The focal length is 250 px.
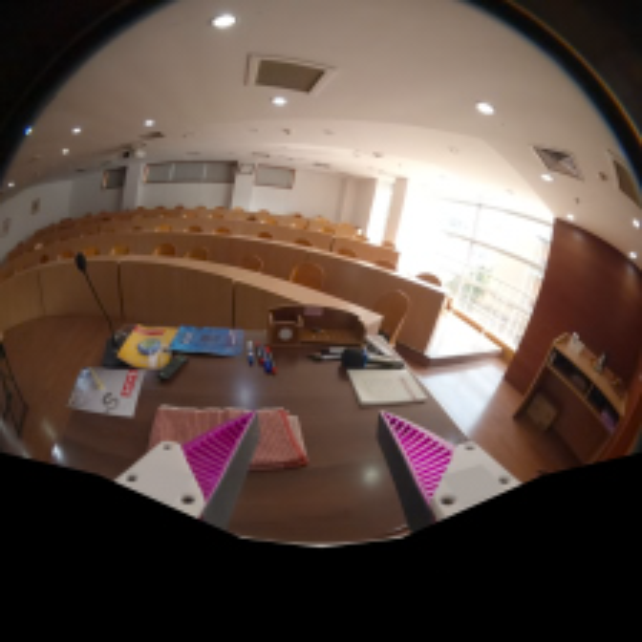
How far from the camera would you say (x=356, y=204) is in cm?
710.3

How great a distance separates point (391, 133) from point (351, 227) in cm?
351.8

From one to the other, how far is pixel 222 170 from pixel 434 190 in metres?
5.664

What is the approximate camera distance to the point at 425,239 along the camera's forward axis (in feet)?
18.250

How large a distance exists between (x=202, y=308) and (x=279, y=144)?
3.130m

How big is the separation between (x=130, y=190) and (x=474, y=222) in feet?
28.435

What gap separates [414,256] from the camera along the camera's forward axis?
5.736 metres

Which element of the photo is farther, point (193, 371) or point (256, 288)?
point (256, 288)

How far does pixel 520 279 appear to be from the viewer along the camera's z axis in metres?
3.432

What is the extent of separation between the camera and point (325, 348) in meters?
1.015

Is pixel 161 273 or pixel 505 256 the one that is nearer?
pixel 161 273

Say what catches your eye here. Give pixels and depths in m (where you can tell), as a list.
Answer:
- dark brown table [331, 474]: 0.504 m
- pink-red patterned towel [265, 437]

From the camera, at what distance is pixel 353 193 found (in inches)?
281.36

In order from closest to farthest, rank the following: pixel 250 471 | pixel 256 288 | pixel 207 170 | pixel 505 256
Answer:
pixel 250 471 → pixel 256 288 → pixel 505 256 → pixel 207 170

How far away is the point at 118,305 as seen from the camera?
234.9 centimetres

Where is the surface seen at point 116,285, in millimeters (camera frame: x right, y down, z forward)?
(-2495, -424, 2240)

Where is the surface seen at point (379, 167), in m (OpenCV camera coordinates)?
(1.187, -3.101, 4.330)

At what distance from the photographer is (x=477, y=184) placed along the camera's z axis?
304.6 cm
